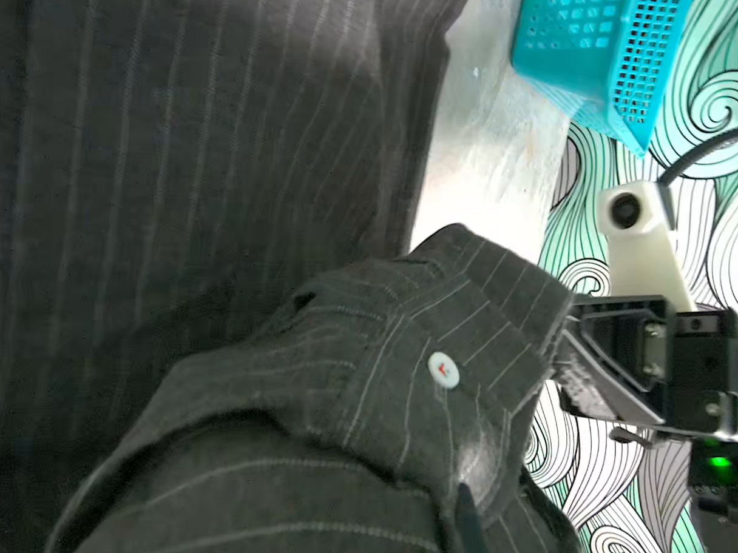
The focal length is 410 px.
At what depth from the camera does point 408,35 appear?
0.253 metres

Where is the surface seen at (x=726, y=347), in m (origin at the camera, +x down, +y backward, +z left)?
(0.035, -0.185, -0.185)

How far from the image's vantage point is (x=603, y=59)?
28.3 centimetres

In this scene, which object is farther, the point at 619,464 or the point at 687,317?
the point at 619,464

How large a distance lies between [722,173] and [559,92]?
1.212 feet

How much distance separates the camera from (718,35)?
482 mm

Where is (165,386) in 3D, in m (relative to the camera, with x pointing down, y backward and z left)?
(0.024, -0.106, 0.047)

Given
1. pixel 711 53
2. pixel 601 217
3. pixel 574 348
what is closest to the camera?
pixel 574 348

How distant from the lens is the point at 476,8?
303mm

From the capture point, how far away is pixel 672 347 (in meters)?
0.200

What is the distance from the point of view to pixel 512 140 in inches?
16.40

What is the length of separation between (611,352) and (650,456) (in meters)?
0.614

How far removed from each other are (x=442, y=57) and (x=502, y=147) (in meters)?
0.143

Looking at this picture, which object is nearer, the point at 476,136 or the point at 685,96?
the point at 476,136

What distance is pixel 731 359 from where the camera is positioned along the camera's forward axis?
183 mm

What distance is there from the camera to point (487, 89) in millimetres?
348

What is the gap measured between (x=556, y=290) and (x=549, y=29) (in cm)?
27.4
